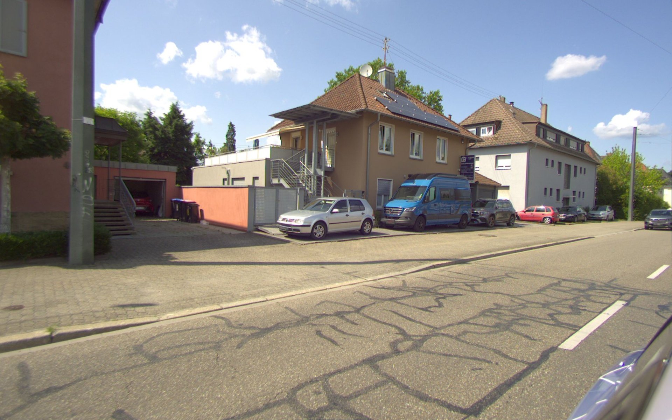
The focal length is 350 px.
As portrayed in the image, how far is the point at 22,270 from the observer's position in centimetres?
622

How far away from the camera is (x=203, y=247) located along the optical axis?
977 centimetres

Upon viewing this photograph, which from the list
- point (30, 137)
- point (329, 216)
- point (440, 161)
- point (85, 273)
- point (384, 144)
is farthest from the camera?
point (440, 161)

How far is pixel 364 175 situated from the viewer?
57.7ft

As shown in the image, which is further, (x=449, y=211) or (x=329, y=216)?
(x=449, y=211)

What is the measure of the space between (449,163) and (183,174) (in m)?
44.0

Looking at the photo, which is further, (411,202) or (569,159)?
(569,159)

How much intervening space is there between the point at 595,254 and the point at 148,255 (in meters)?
13.1

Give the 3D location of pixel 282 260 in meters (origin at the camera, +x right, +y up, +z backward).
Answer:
(-1.18, -1.27, -8.36)

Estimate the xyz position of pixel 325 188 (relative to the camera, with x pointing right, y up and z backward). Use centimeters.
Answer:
(-35, 98, -1972)

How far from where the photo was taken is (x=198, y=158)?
2142 inches

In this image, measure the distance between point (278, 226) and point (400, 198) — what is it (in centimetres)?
671

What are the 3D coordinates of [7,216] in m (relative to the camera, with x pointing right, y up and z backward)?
(-6.80, -0.21, -7.30)

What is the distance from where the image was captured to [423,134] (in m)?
20.7

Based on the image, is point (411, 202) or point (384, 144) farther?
point (384, 144)

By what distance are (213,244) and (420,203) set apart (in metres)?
9.40

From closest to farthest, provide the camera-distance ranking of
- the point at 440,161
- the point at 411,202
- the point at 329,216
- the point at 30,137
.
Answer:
1. the point at 30,137
2. the point at 329,216
3. the point at 411,202
4. the point at 440,161

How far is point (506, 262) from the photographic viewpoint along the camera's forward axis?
9.42 meters

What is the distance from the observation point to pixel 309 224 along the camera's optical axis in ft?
38.1

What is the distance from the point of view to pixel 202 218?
673 inches

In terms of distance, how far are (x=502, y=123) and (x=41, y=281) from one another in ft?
118

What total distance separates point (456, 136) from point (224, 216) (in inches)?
623

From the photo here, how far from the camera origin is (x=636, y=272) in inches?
316
